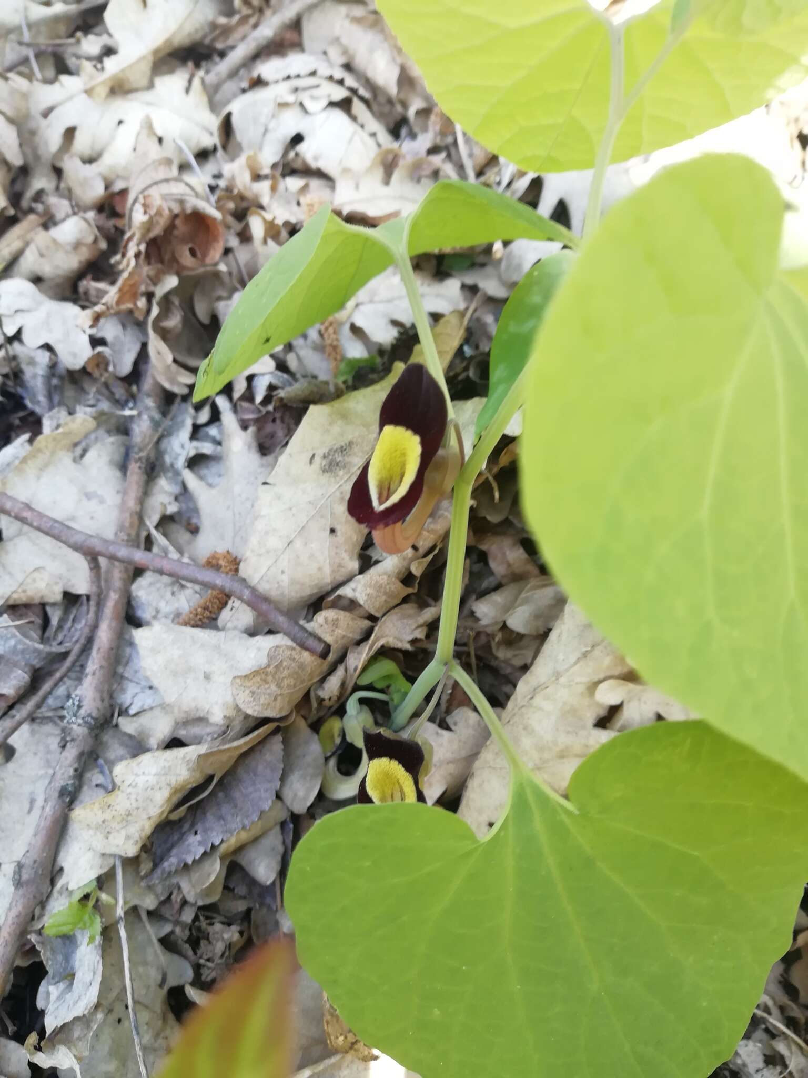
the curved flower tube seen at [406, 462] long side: 4.0 centimeters
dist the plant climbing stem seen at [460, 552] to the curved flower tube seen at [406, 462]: 2.6 centimeters
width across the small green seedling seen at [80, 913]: 1.3 centimeters
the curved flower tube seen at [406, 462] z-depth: 17.8 centimeters
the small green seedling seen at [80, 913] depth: 21.1 centimeters
